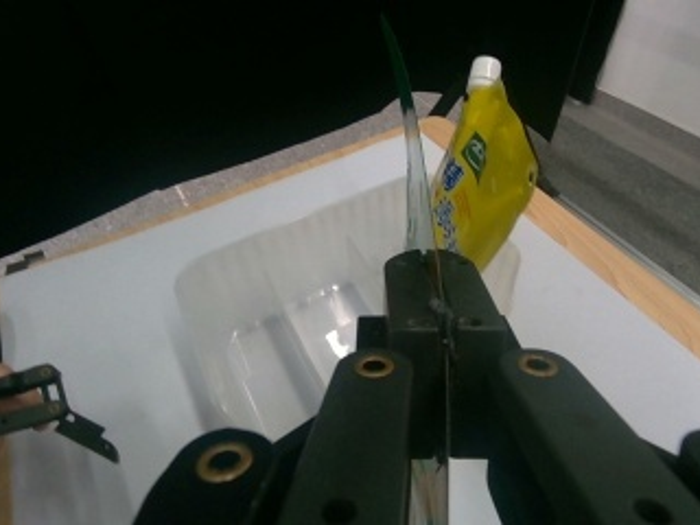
real distance the point at [316, 136] to the point at [243, 171] (centimeters)	27.2
range the point at [47, 351] to the point at [327, 88] (centimeters)	119.1
the point at [31, 379] / the point at [464, 353] distance (centimeters)	30.6
the point at [47, 351] distance to camera (centimeters)	44.0
depth of the point at [327, 88] (centimeters)	144.6
distance from camera to the point at [243, 171] (centimeters)	161.4
depth order the point at [31, 379] vs the point at [316, 136] - farther	point at [316, 136]
